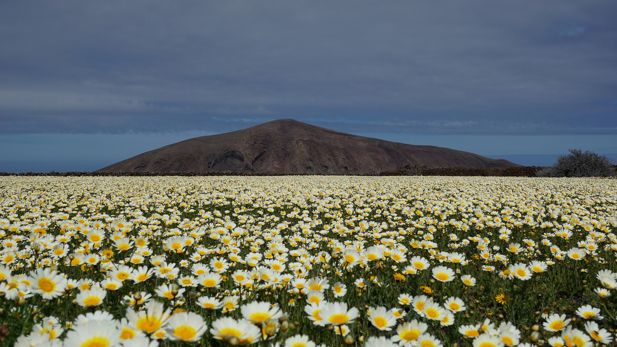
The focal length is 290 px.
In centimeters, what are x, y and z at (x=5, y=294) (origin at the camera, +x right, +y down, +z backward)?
(-206, 82, -200)

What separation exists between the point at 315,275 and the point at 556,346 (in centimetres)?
236

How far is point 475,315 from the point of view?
9.68 feet

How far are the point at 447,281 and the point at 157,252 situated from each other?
13.8 ft

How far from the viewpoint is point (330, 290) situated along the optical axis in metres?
3.06

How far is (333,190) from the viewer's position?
485 inches

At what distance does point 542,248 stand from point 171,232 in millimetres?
6405

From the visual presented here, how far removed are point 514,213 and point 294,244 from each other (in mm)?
5834

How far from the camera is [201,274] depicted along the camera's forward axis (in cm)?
260

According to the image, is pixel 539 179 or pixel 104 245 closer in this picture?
pixel 104 245

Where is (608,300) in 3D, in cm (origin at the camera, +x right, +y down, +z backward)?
(346, 147, -338)

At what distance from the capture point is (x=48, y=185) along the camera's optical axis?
525 inches

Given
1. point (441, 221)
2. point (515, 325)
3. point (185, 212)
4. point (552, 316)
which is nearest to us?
point (552, 316)

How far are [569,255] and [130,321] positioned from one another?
4.94 meters

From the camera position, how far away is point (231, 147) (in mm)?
76000

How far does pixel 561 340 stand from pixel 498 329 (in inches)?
17.5

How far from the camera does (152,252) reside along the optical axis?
3.93 metres

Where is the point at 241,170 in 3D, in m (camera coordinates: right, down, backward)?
(-16.15, -0.73, -70.69)

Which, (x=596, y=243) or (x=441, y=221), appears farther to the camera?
(x=441, y=221)

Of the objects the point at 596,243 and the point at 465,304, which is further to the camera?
the point at 596,243

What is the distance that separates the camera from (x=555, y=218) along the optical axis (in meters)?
6.60

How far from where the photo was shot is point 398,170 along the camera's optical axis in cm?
3903

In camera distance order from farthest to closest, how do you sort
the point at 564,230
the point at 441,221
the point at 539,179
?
the point at 539,179 > the point at 441,221 > the point at 564,230
